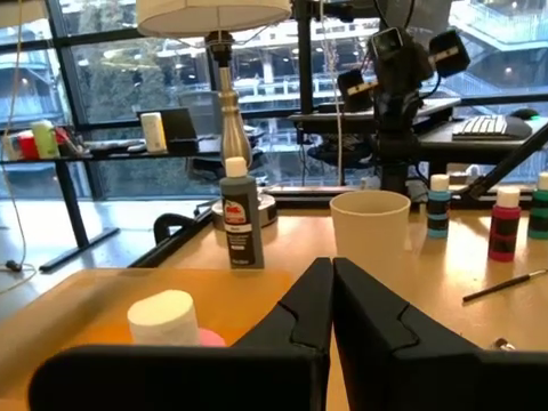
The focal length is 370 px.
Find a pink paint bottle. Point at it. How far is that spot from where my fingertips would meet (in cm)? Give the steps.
Where the fingertips would meet: pixel (328, 273), depth: about 11.0 cm
Pink paint bottle: pixel (505, 211), depth: about 48.7 cm
Ahead = object depth - fingertip depth = 48.7 - 11.0 = 37.7 cm
Right of the fingertips: about 26.9 cm
Down from the fingertips: about -1.6 cm
Distance = sqrt(ahead^2 + right^2 + down^2) = sqrt(37.7^2 + 26.9^2 + (-1.6)^2) = 46.3 cm
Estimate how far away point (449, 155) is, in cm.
104.5
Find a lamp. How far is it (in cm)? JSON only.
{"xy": [178, 18], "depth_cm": 55.2}
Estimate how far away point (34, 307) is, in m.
0.367
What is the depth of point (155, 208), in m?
3.791
